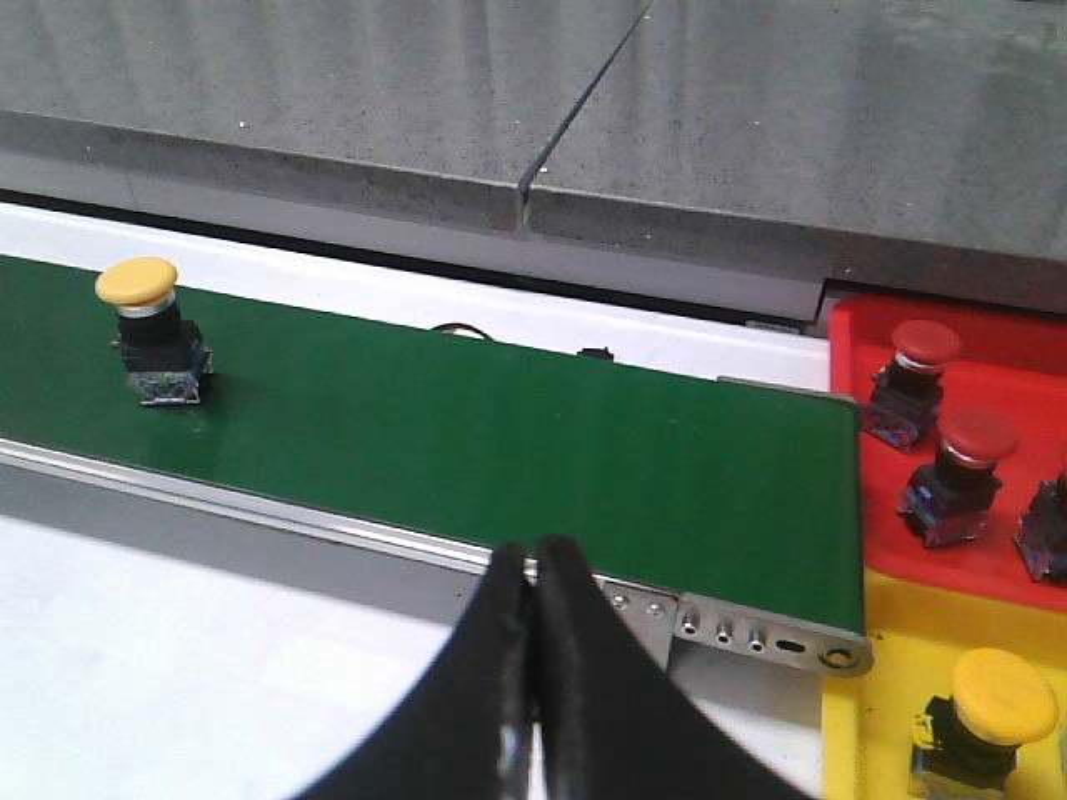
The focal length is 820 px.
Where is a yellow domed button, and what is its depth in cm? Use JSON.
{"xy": [1006, 700], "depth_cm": 31.1}
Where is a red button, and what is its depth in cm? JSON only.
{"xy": [979, 434], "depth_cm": 41.9}
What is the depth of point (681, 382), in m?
0.462
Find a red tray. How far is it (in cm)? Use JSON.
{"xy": [1009, 370], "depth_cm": 57.6}
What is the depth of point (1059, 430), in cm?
53.0
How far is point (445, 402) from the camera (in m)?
0.451
